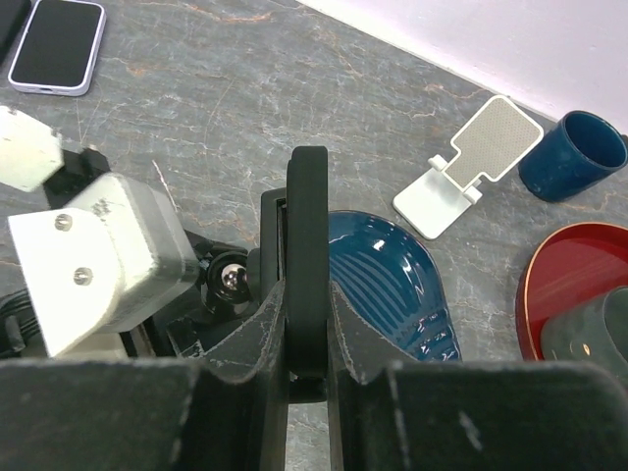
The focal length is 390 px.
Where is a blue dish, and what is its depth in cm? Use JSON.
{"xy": [387, 274], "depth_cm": 38.7}
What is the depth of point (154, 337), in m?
0.17
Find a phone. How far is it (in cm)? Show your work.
Pixel: (57, 51)
Opposite edges: (22, 38), (95, 56)
Size in pixels = sqrt((95 - 22)^2 + (56 - 38)^2) = 75 px
Actual size: about 8.0 cm
Distance from the camera = focal length * actual size / size in pixels = 390 * 8.0 / 75 = 41.6 cm
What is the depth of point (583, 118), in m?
0.47
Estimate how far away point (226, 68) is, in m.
0.49
